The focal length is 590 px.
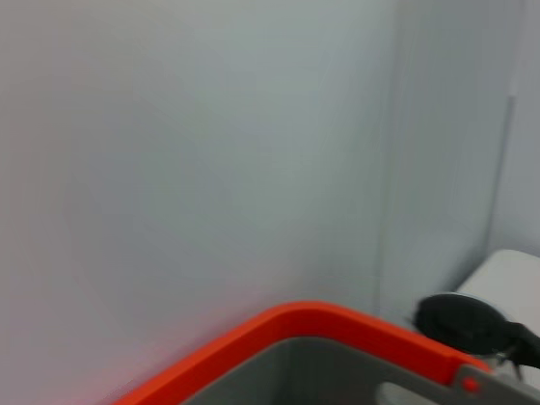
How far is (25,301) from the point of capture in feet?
0.88

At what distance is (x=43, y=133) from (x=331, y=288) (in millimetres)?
300

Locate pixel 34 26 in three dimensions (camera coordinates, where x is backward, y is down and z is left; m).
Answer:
(-0.231, -0.069, 0.093)

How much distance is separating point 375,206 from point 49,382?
31.2 cm

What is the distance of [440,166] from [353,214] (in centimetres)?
17.3

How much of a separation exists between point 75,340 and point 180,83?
14.0 centimetres

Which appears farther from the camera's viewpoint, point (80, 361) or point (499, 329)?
point (499, 329)

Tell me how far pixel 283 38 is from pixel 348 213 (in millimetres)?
175

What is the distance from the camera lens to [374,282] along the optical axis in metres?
0.56

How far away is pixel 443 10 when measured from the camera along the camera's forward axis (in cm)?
52.3

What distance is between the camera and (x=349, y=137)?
0.44 m

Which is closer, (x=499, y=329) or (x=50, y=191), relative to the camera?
(x=50, y=191)

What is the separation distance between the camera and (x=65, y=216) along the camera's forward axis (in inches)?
10.52

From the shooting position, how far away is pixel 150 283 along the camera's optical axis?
32.1 cm

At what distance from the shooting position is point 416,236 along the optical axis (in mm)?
611

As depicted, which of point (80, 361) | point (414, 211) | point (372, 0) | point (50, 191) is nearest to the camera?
point (50, 191)

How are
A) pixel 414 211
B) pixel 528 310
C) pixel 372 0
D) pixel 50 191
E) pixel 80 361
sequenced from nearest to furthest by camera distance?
pixel 50 191 → pixel 80 361 → pixel 372 0 → pixel 414 211 → pixel 528 310

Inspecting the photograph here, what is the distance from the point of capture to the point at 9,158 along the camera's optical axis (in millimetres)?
236

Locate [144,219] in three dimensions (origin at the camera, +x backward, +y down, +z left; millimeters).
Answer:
(-304, 9, 65)

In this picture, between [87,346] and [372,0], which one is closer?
[87,346]

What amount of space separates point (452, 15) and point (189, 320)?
0.37 metres

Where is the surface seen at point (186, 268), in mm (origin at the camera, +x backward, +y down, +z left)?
(-340, 39, 48)

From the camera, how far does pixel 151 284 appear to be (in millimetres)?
322
